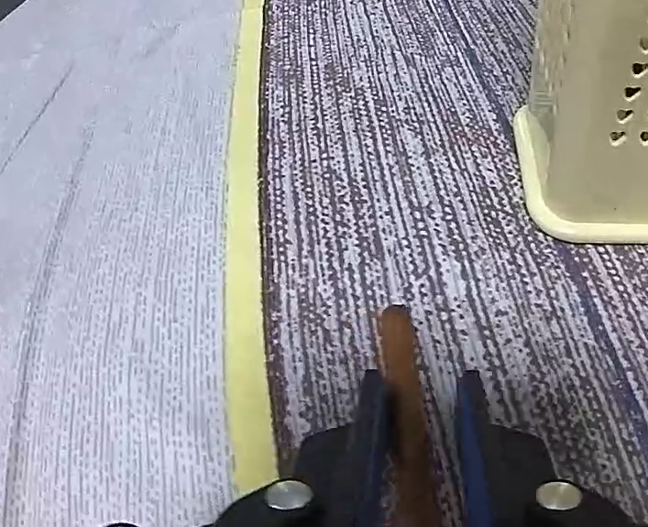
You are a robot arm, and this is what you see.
Query: Of the two, pixel <235, 52> and pixel <265, 506>, which is closest to the camera? Reply in plain English.
Result: That's pixel <265, 506>.
Query: What's the spatial distance between pixel <312, 123> and pixel <99, 194>? No need to be exact. Reply in plain English.
Result: Approximately 8 cm.
Query: Could you work out the distance between pixel <480, 219> and pixel <265, 506>? No need to be exact. Reply in plain English.
Result: Around 11 cm.
Query: Say whether pixel <52, 258> is located less than 11 cm from the camera that shot this.
Result: no
Query: Between pixel <338, 197> and pixel <52, 258>, how far is it? No need to be exact. Reply in plain English.
Result: 10 cm or so.
Query: From the camera's point of view, is pixel <480, 219> more than 39 cm away?
Result: no
